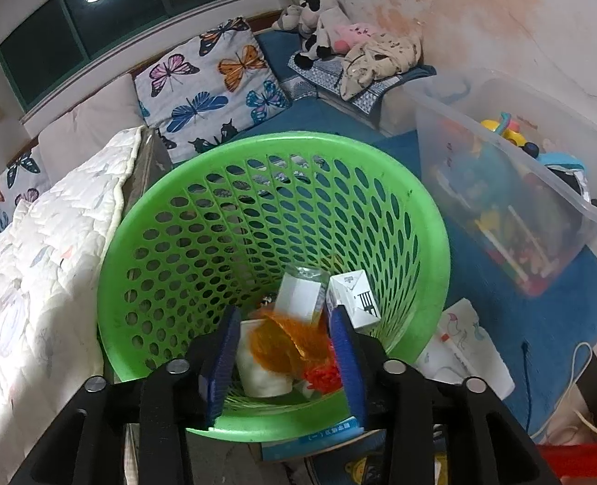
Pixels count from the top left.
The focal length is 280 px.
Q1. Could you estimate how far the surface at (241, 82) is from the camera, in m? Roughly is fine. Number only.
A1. 1.01

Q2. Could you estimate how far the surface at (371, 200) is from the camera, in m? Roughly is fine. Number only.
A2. 0.26

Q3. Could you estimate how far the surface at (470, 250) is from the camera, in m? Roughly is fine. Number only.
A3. 0.47

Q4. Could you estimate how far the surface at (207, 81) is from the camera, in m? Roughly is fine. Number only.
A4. 0.96

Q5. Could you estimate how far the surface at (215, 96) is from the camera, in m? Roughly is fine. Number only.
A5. 0.99

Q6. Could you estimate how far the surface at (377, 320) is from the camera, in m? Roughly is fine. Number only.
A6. 0.28

